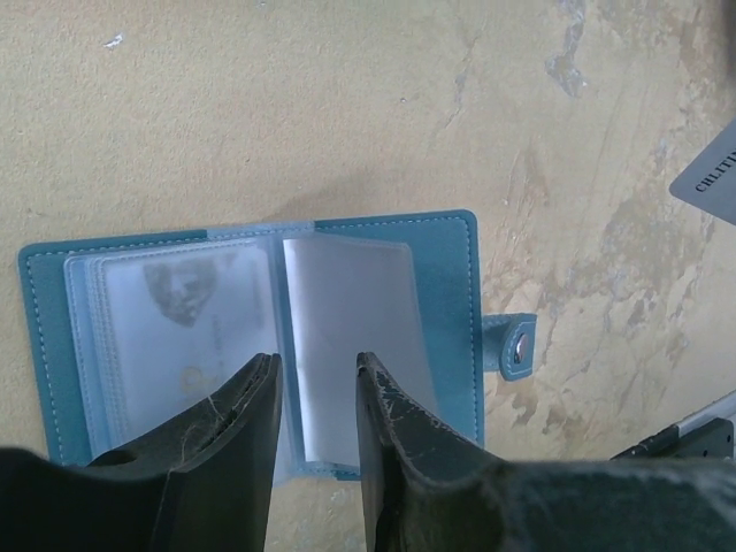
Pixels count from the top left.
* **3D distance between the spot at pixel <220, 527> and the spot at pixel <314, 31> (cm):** 18.1
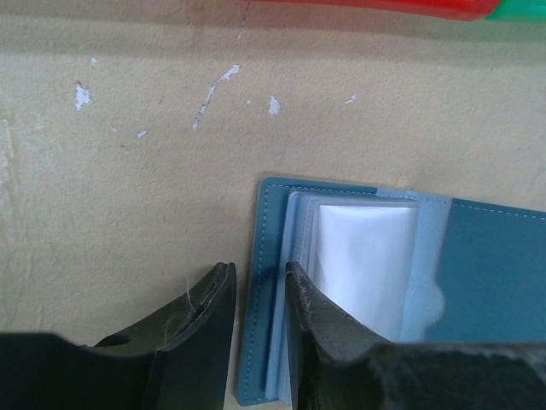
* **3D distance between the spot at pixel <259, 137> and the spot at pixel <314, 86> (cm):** 3.3
